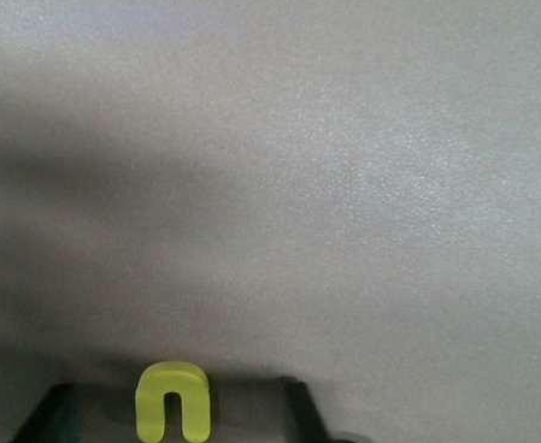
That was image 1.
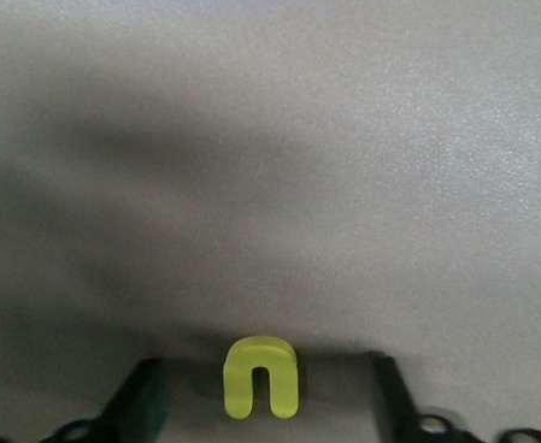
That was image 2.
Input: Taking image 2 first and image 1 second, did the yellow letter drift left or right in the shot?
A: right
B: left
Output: B
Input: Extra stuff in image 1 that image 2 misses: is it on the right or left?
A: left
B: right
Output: B
